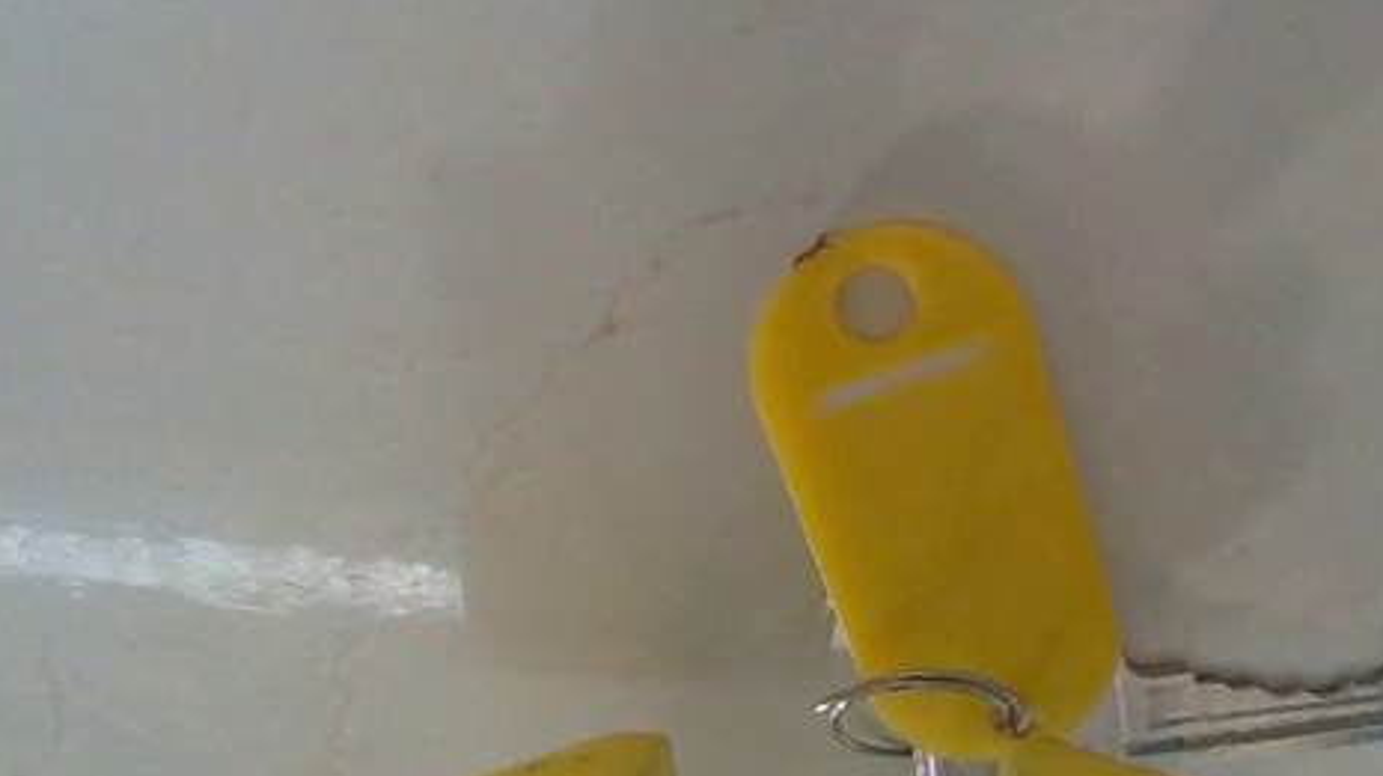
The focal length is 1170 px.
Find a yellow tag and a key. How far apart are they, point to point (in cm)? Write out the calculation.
Yellow tag: at (932, 462), depth: about 9.2 cm
Key: at (1301, 703), depth: about 10.8 cm
Difference across the image: about 4.3 cm
Depth difference = 10.8 - 9.2 = 1.6 cm
Distance = sqrt(difference across the image^2 + depth difference^2) = sqrt(4.3^2 + 1.6^2) = 4.6 cm
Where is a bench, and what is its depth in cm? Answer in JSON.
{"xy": [319, 105], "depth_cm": 8.2}
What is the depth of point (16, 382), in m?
0.089
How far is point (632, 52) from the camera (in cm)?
8.2
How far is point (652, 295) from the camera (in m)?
0.089
